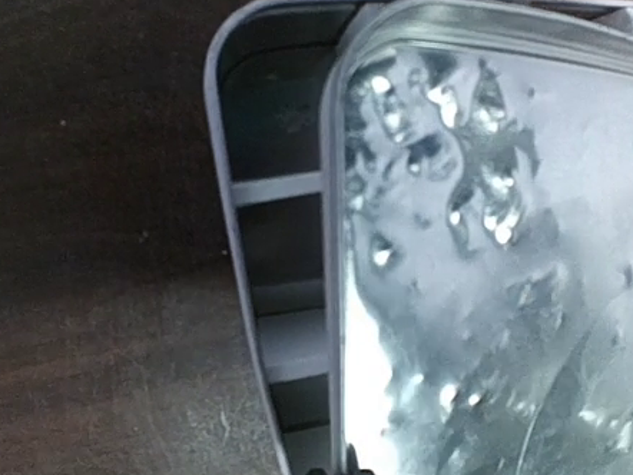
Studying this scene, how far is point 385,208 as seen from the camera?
0.333 feet

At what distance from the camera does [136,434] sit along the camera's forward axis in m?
0.166

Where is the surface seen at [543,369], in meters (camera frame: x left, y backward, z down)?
(-0.060, -0.115, 0.035)

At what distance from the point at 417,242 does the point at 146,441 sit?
0.133m

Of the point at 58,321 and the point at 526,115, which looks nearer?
the point at 526,115

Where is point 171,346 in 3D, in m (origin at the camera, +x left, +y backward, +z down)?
(0.052, -0.164, 0.039)

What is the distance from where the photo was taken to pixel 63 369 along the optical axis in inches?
6.25

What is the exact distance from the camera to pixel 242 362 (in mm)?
169

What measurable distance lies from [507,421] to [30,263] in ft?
0.535

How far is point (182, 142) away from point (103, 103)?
32 millimetres

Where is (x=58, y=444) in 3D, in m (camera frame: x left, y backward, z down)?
(0.104, -0.161, 0.082)

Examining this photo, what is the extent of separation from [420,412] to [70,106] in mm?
147

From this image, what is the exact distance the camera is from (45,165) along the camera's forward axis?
0.493ft

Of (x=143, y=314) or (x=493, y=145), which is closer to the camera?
(x=493, y=145)

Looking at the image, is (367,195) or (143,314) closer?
(367,195)

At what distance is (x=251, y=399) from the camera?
0.562 ft

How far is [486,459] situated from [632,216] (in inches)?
3.09

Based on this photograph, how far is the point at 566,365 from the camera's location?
0.383ft

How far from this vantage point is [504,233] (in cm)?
10.8

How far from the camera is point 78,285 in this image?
157 millimetres

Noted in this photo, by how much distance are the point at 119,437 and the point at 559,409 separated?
155 mm
